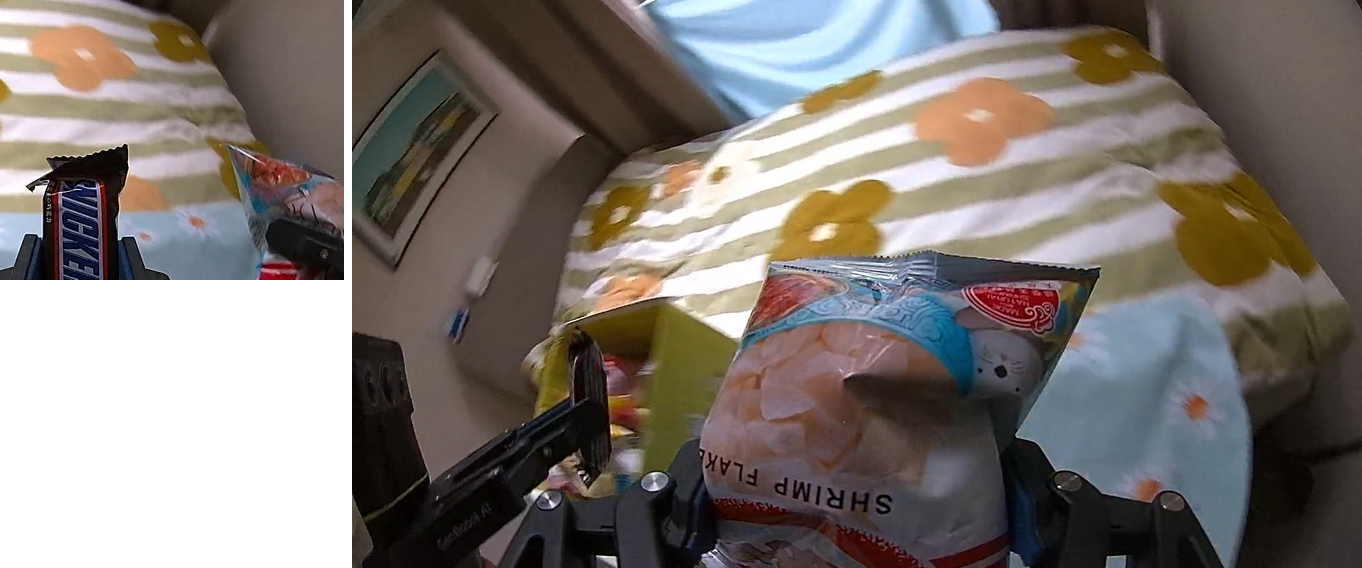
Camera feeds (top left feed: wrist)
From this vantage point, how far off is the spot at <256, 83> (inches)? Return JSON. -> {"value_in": 47.0}
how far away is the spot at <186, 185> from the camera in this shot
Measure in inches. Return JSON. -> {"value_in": 27.1}
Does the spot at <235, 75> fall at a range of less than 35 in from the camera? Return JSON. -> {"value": false}
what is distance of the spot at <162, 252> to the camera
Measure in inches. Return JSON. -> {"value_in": 15.0}
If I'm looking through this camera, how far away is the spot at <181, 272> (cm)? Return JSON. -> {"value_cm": 36.9}
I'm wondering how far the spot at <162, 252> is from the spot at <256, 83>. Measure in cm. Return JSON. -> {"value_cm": 95.0}
